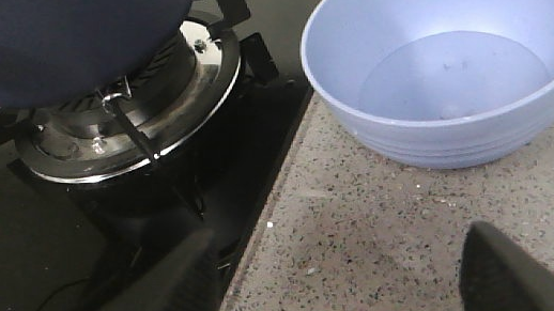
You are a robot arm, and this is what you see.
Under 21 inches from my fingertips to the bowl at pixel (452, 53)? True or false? true
